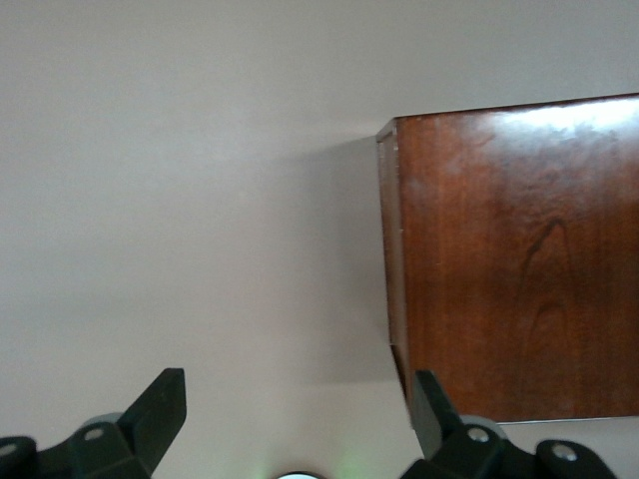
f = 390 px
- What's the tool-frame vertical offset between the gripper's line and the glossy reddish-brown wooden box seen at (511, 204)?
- Up: 0.082 m
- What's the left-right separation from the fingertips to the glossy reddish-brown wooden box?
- Right: 0.200 m
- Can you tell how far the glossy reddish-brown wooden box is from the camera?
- Around 0.387 m
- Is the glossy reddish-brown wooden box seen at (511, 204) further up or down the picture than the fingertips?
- Up
